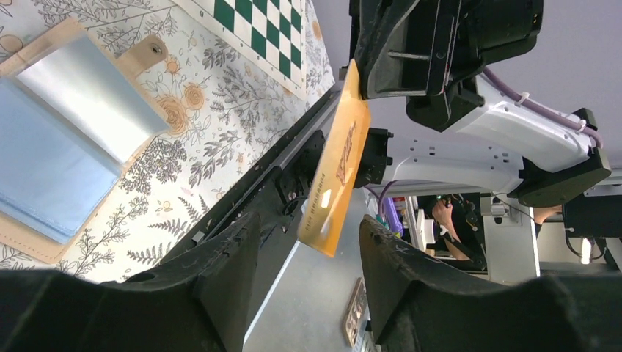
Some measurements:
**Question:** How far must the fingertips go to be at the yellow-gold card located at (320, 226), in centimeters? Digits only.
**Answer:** 0.7

